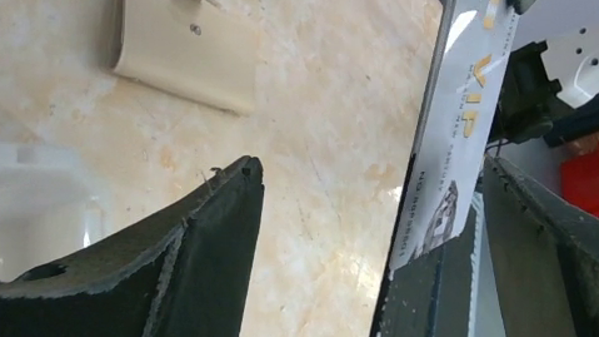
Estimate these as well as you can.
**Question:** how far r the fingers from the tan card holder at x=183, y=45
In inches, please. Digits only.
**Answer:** 9.9

